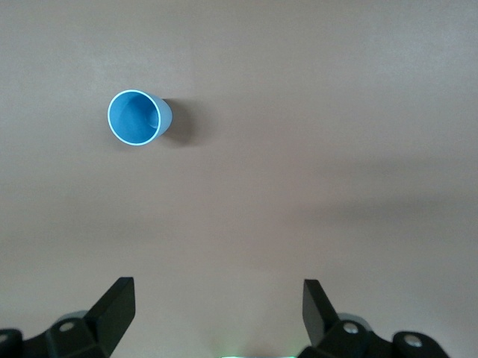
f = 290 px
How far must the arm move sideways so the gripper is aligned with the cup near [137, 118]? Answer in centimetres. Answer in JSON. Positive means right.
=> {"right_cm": -16.5}
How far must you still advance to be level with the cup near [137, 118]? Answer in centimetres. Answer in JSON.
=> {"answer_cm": 35.1}
